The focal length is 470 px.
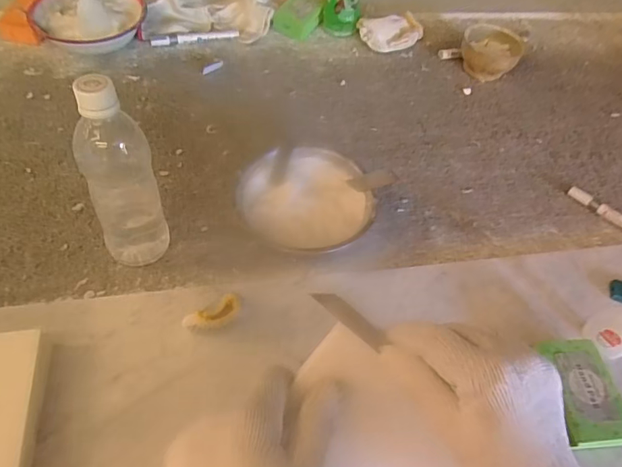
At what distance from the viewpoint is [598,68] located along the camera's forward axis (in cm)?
83.3

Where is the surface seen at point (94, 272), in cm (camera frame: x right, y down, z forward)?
(-22.8, 4.1, 49.8)

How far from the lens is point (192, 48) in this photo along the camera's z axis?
75.6 cm

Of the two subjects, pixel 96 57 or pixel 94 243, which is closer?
pixel 94 243

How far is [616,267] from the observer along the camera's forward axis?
56.0 cm

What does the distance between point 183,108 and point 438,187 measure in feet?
1.23

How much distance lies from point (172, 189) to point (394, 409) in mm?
394

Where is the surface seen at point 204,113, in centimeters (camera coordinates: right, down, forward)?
(-15.2, -17.0, 66.8)

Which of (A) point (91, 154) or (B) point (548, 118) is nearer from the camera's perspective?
(A) point (91, 154)

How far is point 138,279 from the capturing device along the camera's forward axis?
498 millimetres

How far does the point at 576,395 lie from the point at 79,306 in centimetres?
47.4

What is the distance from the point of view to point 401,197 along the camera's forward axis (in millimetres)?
606

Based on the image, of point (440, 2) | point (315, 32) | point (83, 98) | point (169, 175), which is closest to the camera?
point (83, 98)

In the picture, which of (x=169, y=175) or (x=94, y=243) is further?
(x=169, y=175)

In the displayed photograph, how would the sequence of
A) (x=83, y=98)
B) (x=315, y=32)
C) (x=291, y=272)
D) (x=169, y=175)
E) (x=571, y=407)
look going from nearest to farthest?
(x=83, y=98), (x=571, y=407), (x=291, y=272), (x=169, y=175), (x=315, y=32)

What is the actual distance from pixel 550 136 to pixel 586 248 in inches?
8.48

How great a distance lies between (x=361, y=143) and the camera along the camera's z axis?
0.67 metres

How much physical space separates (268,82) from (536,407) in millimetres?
598

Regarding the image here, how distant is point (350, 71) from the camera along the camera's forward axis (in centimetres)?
76.2

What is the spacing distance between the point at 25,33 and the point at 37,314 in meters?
0.48

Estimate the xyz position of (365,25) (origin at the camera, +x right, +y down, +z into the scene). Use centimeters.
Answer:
(9.1, -34.7, 78.6)

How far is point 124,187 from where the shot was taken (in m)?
0.44

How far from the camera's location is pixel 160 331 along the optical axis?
451mm
